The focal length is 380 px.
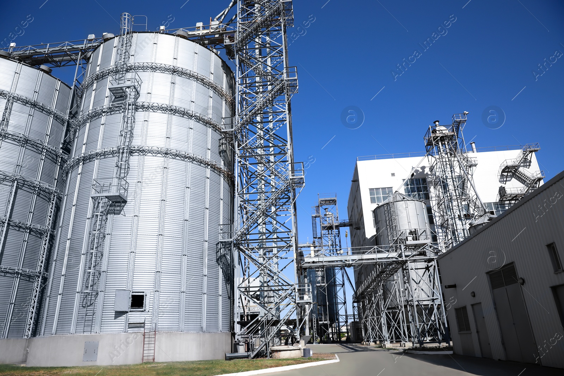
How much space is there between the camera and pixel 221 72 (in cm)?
3288

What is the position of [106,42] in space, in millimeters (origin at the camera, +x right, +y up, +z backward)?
(-14021, 11639, -30719)

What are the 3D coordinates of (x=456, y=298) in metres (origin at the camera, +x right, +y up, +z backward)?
(9.94, -6.31, -21.91)

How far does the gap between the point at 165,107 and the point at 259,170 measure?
8512 mm

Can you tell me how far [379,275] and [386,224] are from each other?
9.53m

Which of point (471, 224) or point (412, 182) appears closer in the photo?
point (471, 224)

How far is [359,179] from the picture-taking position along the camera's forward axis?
53.3 meters

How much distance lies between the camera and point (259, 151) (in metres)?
32.2

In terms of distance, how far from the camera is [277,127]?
31891 mm

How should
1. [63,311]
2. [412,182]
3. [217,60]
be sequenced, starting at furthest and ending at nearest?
[412,182] > [217,60] > [63,311]

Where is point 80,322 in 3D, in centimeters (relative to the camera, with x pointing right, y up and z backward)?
(-1153, -768, -2198)

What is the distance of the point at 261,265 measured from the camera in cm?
2678

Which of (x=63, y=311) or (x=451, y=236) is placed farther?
(x=451, y=236)

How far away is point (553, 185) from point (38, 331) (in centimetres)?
3155

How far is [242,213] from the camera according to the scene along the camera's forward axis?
29750mm

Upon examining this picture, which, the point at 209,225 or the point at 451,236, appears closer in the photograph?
the point at 209,225

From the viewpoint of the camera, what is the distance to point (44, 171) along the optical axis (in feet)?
104

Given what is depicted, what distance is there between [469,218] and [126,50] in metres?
39.5

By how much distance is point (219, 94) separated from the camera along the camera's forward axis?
104 ft

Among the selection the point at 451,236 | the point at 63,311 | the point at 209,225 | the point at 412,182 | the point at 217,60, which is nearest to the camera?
the point at 63,311

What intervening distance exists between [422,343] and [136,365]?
1878 centimetres

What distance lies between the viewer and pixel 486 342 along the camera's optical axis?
18.7 meters

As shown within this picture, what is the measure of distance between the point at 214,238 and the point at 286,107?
476 inches
